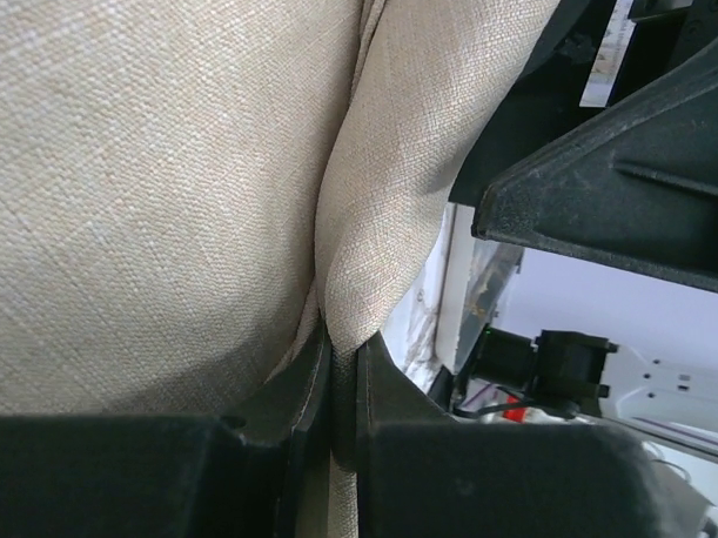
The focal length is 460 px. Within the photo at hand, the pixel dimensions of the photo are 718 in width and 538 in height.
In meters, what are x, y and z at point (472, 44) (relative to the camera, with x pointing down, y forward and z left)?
(-0.056, 0.114, -0.028)

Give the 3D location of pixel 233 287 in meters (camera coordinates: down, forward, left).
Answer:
(0.005, 0.116, 0.031)

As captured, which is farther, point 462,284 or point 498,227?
point 462,284

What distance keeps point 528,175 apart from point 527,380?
17.22 inches

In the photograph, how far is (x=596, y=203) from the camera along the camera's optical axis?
11.0 centimetres

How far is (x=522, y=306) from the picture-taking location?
2.678ft

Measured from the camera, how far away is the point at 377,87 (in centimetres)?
12.3

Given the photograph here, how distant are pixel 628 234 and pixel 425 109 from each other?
0.06 meters

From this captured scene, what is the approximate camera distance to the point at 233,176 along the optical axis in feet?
0.35

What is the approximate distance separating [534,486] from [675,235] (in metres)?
0.11

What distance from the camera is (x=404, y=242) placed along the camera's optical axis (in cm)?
12.6

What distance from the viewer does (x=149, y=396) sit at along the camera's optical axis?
0.10 meters

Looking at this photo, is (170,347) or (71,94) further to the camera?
(170,347)

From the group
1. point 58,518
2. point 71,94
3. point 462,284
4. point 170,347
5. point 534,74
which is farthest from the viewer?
point 462,284

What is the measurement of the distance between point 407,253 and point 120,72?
7.9 cm

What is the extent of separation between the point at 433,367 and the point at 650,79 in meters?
0.26

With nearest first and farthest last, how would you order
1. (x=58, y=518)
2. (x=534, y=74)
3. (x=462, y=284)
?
(x=58, y=518) < (x=534, y=74) < (x=462, y=284)

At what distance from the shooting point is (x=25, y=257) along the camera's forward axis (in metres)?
0.07

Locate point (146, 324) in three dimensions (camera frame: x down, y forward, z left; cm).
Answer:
(1.2, 9.5, 4.4)

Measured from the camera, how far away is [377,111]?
0.12 metres

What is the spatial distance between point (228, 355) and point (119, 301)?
0.04 meters

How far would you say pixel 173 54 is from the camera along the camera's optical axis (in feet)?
0.28
